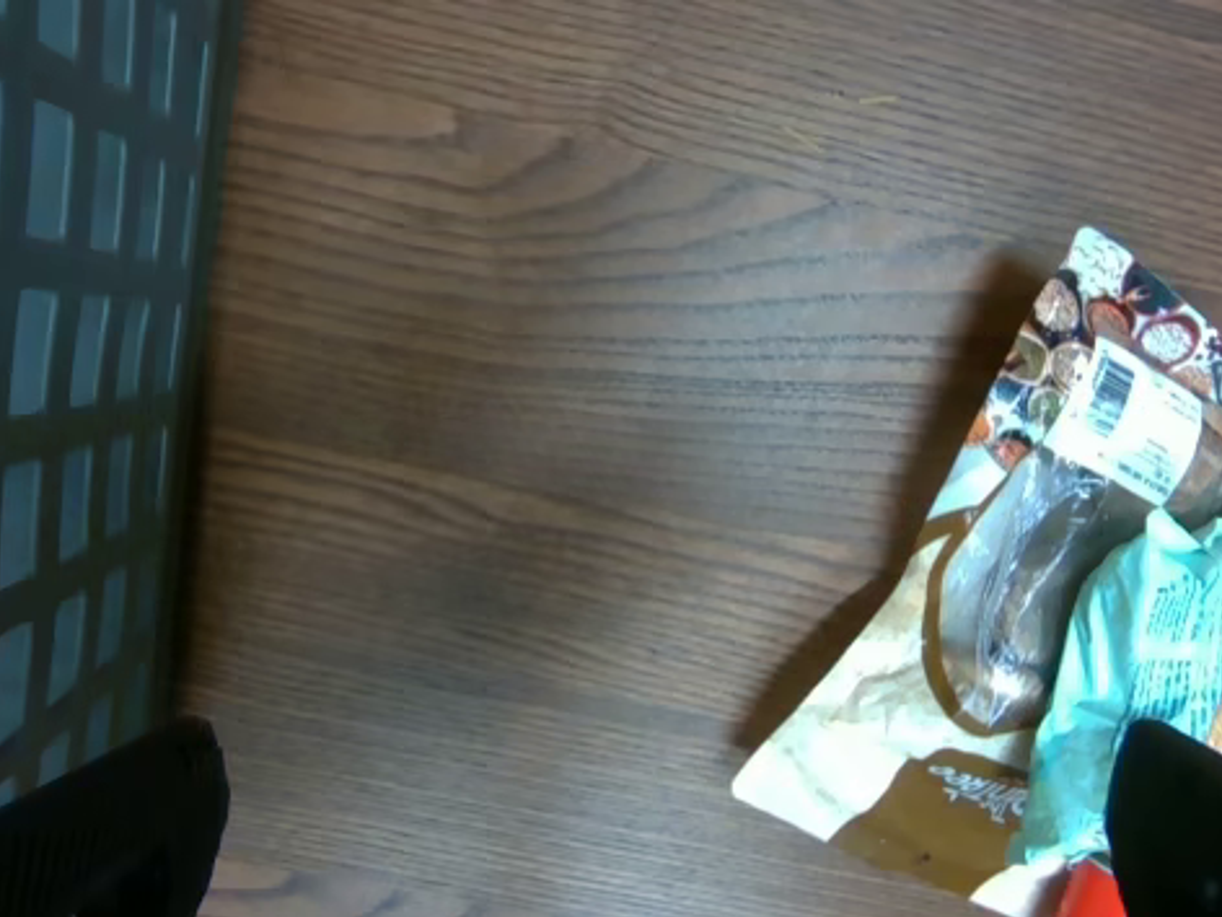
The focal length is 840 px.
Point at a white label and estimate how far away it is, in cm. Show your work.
Position in the image: (1127, 426)
Edges: (1103, 476), (1159, 374)
Apparent size = √((1159 − 1103)² + (476 − 374)²) = 116 px
Real size ≈ 3.8 cm
Distance from the camera = focal length × real size ÷ apparent size = 840 × 3.8 ÷ 116 = 27.5 cm
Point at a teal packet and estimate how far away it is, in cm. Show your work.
Position in the image: (1161, 597)
Edges: (1062, 666), (1216, 710)
Apparent size = √((1216 − 1062)² + (710 − 666)²) = 160 px
Real size ≈ 5.2 cm
Distance from the camera = focal length × real size ÷ apparent size = 840 × 5.2 ÷ 160 = 27.3 cm
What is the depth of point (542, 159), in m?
0.29
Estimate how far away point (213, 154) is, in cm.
27.2
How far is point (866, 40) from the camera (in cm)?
28.8
